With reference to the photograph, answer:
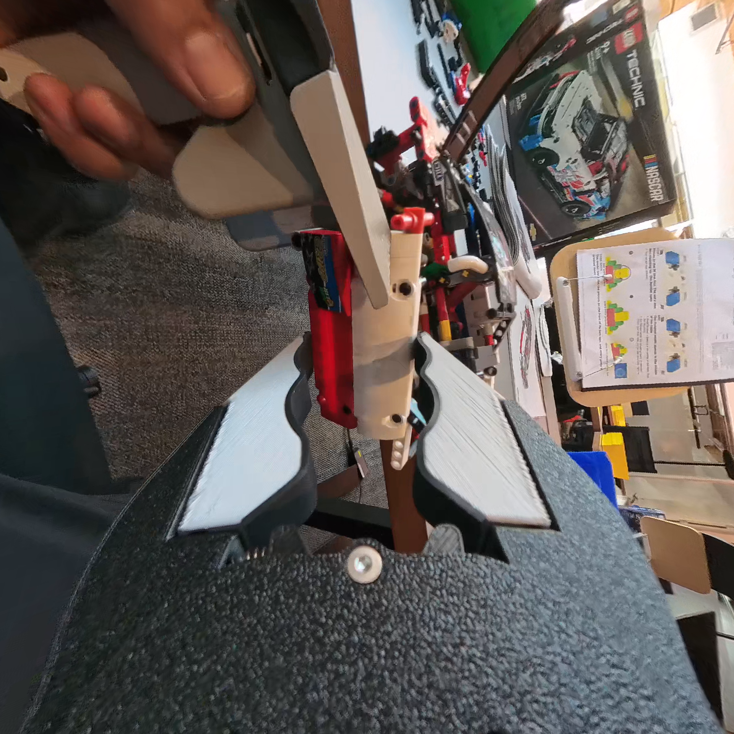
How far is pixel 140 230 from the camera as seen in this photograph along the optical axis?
710mm

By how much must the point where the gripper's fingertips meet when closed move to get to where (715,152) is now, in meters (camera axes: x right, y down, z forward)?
(4.993, -3.059, 4.264)

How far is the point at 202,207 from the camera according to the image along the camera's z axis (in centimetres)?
10.1

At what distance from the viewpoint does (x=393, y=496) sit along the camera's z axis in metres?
0.239

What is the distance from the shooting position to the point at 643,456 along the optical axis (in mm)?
2847

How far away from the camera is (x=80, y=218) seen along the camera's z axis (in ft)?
1.935

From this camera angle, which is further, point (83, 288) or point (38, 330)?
point (83, 288)

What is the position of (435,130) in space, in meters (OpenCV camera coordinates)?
(0.047, -0.164, 0.213)

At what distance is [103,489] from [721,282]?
100.9 cm

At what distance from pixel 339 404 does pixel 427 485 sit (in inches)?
3.13

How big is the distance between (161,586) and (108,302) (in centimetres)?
80.3

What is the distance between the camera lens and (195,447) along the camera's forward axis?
78 mm

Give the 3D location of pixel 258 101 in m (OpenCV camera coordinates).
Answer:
(-0.034, -0.082, 0.095)

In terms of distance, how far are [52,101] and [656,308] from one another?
0.859m

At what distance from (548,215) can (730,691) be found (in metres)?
6.142

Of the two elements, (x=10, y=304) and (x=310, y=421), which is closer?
(x=10, y=304)

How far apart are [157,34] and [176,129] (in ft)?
0.112

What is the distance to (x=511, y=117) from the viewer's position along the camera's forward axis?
2.471 feet

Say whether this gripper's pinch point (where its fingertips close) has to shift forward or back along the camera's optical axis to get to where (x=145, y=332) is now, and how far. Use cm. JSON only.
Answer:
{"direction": "forward", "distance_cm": 54.2}

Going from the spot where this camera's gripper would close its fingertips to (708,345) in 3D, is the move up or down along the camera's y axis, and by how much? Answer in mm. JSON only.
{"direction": "up", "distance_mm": 29}

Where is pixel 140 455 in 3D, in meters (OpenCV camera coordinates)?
(-0.485, 0.189, 0.658)

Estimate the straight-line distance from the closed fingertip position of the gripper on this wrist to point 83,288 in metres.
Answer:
0.752

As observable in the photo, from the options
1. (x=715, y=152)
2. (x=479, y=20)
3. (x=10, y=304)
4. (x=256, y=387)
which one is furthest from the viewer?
(x=715, y=152)

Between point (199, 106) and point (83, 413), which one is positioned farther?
point (83, 413)

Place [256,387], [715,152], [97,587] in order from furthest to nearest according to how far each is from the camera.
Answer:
[715,152], [256,387], [97,587]

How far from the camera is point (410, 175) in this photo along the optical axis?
8.71 inches

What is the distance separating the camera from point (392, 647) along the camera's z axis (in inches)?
1.68
